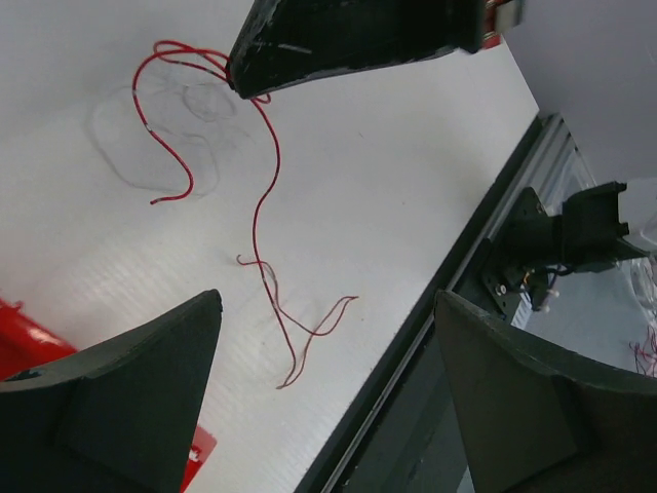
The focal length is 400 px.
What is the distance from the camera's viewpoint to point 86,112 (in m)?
0.262

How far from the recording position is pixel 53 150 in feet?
0.817

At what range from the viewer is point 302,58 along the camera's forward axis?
0.145 m

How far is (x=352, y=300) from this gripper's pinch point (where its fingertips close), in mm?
227

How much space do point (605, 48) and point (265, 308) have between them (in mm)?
649

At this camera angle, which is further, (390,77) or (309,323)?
(390,77)

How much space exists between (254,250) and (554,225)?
1.210ft

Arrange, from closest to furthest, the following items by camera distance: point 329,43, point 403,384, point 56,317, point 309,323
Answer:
point 329,43 < point 56,317 < point 309,323 < point 403,384

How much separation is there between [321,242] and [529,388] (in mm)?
288

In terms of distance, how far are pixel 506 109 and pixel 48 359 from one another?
0.621m

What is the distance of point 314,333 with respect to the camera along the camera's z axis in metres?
0.345

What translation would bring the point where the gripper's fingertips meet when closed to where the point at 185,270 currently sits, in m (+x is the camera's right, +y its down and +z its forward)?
(-0.103, -0.005, 0.138)

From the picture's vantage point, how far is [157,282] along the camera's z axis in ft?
0.902

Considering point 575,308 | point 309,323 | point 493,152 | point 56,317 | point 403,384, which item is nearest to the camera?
point 56,317

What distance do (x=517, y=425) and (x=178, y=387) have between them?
0.275 ft

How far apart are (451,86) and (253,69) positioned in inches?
17.18

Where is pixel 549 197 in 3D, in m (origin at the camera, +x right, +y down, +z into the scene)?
(0.342, -0.086, 0.626)

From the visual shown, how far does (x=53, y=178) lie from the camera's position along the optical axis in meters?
0.247

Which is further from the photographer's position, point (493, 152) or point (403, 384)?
point (493, 152)

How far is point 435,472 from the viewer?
1.322 feet

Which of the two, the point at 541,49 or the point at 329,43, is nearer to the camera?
the point at 329,43

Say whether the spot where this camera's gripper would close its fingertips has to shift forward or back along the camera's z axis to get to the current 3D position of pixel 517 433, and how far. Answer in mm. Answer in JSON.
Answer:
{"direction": "back", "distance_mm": 65}

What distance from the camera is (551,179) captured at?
63.9 centimetres

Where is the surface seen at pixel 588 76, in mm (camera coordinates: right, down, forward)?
(411, -282, 636)

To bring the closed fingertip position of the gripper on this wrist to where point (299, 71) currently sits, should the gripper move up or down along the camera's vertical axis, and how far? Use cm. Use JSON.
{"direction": "up", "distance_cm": 8.4}

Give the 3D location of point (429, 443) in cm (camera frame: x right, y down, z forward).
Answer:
(9.9, 19.1, 40.3)

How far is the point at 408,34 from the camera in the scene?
147 mm
